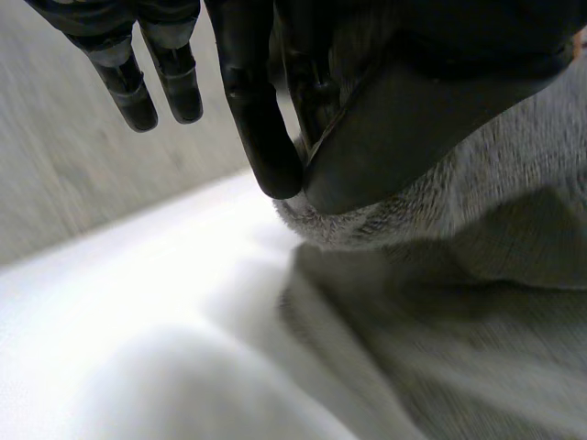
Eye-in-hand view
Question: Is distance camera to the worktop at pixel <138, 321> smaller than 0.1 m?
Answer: no

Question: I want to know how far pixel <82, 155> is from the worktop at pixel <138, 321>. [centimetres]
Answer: I get 39.5 cm.

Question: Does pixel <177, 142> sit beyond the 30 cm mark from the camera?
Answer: yes

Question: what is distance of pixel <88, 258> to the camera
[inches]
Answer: I'd say 20.0 in.

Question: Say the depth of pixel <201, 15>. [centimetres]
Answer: 69.4 cm, roughly.

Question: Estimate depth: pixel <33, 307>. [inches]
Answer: Close to 15.6 in.

